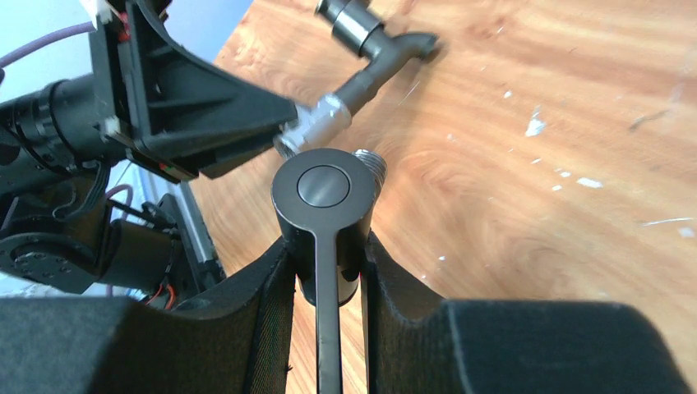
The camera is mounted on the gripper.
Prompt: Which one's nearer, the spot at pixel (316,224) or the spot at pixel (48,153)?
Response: the spot at pixel (316,224)

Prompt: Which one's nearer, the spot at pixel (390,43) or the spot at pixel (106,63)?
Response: the spot at pixel (106,63)

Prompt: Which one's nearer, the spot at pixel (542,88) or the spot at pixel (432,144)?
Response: the spot at pixel (542,88)

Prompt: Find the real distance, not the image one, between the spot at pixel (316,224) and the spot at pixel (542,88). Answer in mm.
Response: 165 mm

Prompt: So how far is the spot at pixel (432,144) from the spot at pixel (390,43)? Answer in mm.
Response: 75 mm

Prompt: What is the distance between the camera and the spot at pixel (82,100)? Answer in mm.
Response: 204 mm

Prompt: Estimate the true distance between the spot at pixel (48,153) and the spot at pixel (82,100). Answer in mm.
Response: 40 mm

